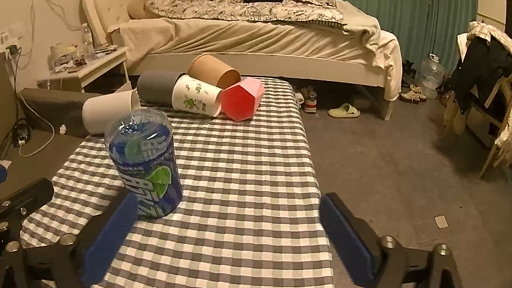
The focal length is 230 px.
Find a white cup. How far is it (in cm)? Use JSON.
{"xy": [193, 95], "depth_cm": 39.6}
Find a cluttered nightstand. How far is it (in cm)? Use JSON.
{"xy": [65, 80], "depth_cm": 87.0}
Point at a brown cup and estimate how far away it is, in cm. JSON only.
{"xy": [205, 67], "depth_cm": 45.3}
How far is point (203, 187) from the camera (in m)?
0.281
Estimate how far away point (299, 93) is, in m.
1.425
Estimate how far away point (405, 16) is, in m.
2.101
